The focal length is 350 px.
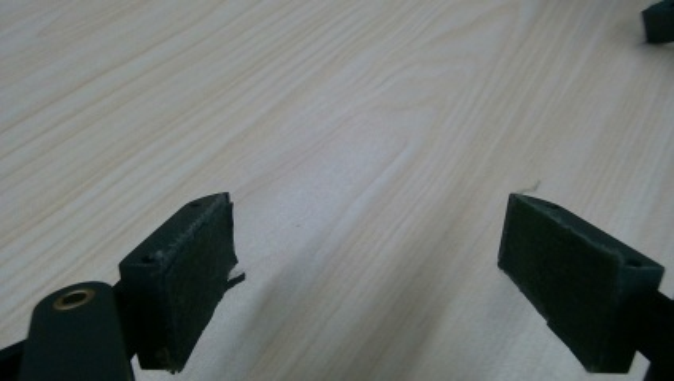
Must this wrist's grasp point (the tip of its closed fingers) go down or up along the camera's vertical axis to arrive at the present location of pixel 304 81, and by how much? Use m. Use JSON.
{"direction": "up", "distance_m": 0.060}

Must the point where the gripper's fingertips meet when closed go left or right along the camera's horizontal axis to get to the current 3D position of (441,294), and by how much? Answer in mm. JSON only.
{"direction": "right", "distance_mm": 27}

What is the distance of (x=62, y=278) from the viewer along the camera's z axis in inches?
4.82

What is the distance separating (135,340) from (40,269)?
0.09 m

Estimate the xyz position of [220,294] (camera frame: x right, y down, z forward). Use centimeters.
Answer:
(-2.9, 2.7, 8.8)

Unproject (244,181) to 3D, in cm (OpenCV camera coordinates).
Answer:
(-3.8, -0.3, 14.2)

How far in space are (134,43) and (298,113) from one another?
10.1cm

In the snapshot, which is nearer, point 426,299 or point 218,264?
point 218,264

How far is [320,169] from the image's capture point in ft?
0.48

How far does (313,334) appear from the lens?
11.5 centimetres

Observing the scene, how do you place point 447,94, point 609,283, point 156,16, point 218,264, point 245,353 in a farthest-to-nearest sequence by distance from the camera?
1. point 156,16
2. point 447,94
3. point 245,353
4. point 218,264
5. point 609,283

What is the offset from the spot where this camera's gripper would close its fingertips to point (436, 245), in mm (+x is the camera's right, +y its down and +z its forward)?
(28, 14, 18)

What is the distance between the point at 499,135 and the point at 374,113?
58 millimetres

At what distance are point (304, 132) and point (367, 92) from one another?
1.51 inches

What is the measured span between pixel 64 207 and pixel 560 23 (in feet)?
0.87

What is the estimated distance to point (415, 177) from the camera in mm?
144

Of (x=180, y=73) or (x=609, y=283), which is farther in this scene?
(x=180, y=73)

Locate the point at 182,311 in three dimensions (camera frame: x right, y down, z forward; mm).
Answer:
(-31, 25, 69)

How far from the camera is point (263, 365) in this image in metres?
0.11

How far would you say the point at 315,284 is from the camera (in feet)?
0.40

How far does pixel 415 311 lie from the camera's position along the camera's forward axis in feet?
0.39

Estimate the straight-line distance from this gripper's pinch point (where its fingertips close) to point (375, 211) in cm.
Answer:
2.5

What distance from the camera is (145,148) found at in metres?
0.15

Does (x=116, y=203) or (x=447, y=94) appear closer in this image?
(x=116, y=203)

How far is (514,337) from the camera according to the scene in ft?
0.38

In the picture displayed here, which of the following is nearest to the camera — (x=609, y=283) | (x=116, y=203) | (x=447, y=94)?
(x=609, y=283)

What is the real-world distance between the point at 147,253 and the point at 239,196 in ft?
0.24
